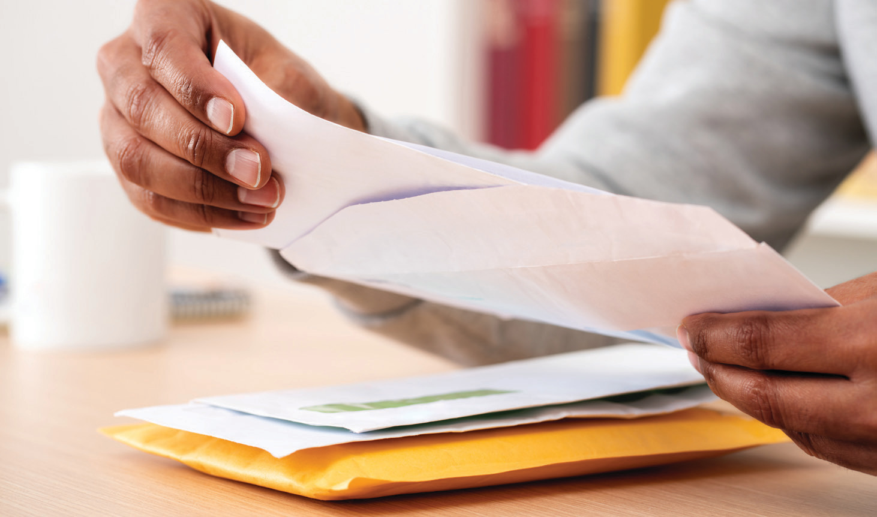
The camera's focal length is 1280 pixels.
For my depth test, please say which of the yellow padded envelope seen at (459,456) and pixel (33,208) is the farther object.
[A] pixel (33,208) [B] the yellow padded envelope seen at (459,456)
Answer: [A] pixel (33,208)
How far is it from the white paper seen at (499,232) over to the green printed label on envelope seen at (402,401)?
[A] 1in [B] 2in [C] 7in [D] 4in
Answer: [D] 4in
Depth-wise, the green printed label on envelope seen at (402,401) or pixel (757,355): which comes first?
[A] the green printed label on envelope seen at (402,401) [B] pixel (757,355)
Answer: [B] pixel (757,355)
